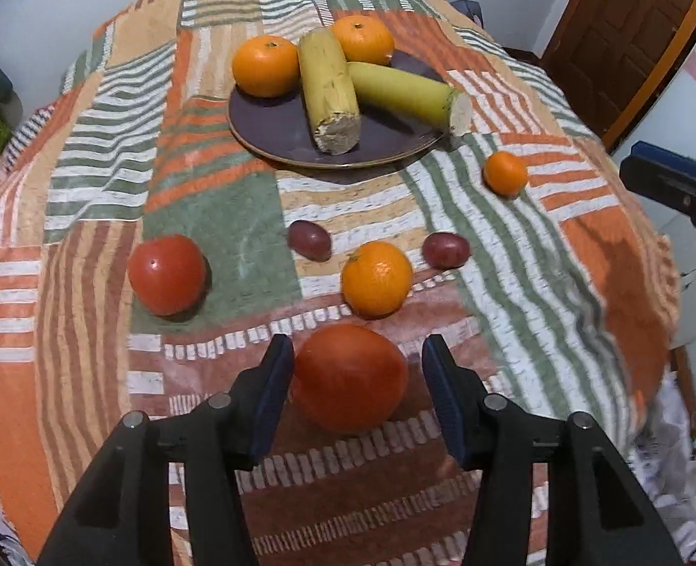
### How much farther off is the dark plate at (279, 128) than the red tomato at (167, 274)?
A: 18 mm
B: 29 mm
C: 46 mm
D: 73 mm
D

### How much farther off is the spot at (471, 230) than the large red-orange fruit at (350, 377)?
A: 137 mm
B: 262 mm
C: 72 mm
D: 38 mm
C

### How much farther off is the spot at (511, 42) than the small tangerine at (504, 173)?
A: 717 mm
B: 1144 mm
B

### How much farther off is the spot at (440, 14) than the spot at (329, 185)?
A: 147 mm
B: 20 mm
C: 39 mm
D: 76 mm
A

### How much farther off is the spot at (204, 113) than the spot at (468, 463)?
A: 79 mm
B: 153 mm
B

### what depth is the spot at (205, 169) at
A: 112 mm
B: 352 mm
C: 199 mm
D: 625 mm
C

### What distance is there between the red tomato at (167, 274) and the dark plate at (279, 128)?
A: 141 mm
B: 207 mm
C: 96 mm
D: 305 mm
A

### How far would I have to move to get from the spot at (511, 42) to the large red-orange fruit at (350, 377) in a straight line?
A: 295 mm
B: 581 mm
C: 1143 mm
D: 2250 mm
D

